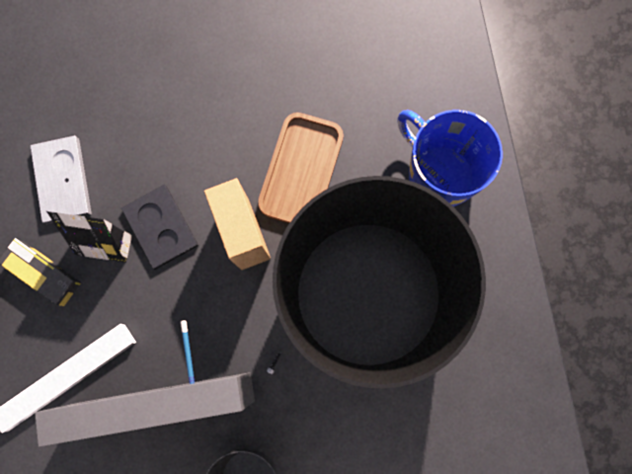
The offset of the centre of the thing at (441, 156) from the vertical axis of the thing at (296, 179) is 163 millimeters.
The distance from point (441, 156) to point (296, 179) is 171 millimeters.
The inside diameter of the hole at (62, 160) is 27 millimeters.
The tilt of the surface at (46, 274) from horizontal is 0°.
